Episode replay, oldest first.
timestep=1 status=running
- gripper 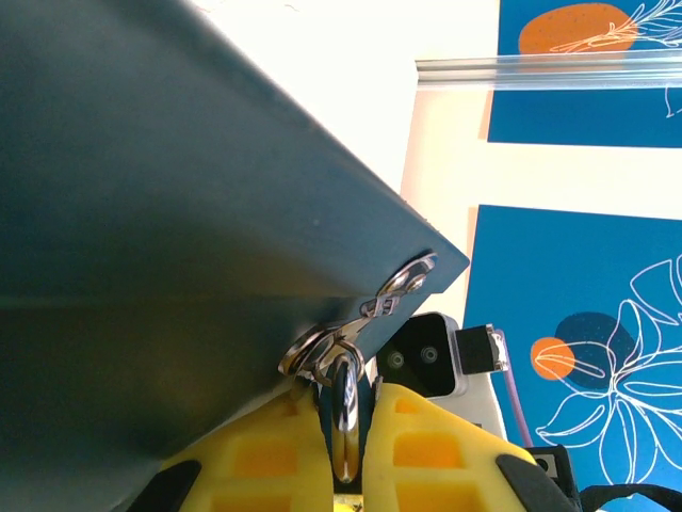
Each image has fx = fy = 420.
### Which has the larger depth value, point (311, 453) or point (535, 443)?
point (535, 443)

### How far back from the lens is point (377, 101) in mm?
526 millimetres

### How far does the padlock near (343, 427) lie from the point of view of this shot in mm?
68 millimetres

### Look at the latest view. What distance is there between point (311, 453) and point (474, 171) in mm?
708 millimetres

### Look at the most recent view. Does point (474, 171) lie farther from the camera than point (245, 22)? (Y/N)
Y

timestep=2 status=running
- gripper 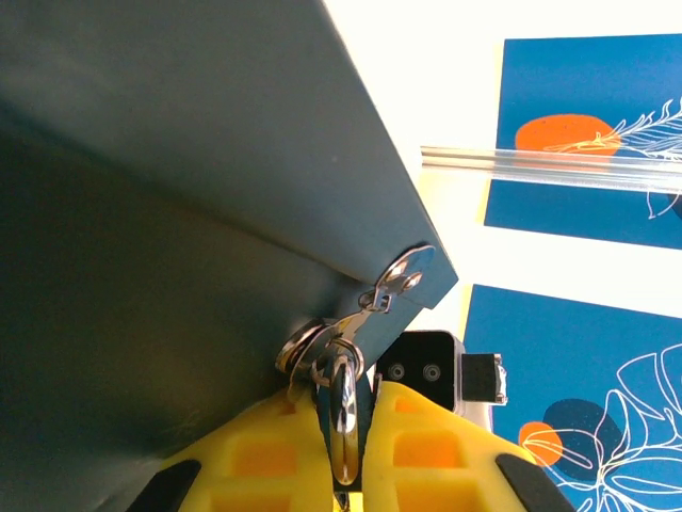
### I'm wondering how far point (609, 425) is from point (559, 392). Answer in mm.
76 millimetres

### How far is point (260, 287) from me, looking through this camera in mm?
64 millimetres

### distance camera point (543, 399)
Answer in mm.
639 millimetres

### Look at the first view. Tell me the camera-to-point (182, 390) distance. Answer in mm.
67 millimetres

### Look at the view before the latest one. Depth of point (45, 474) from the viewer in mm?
57 millimetres

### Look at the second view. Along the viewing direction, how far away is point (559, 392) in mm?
637 millimetres

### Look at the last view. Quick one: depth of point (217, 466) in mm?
61 millimetres

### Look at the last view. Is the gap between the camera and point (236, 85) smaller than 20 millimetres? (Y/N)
N

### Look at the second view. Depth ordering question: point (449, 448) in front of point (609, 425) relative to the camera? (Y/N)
Y

